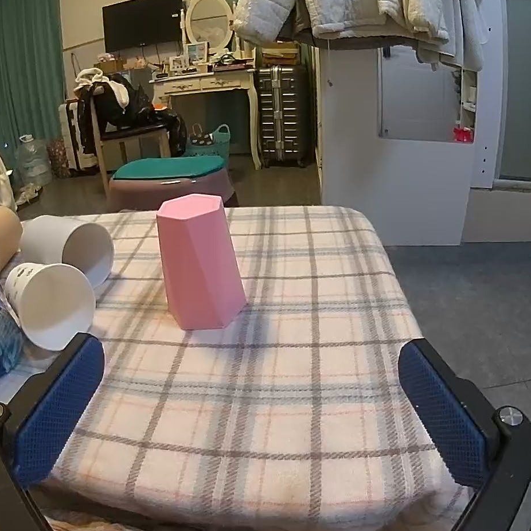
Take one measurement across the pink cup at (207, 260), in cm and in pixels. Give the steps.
True size ≈ 5.9 cm
Edges: (163, 271), (235, 254)
Apparent size = √((235 - 163)² + (271 - 254)²) = 74 px
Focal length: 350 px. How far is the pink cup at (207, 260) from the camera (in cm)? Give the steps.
Distance from the camera = focal length × true size / apparent size = 350 × 5.9 / 74 = 27.9 cm
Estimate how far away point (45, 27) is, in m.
2.618
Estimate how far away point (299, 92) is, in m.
2.255
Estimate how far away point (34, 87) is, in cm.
291.6
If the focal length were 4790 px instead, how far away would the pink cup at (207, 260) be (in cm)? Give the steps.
Distance from the camera = focal length × true size / apparent size = 4790 × 5.9 / 74 = 381.9 cm
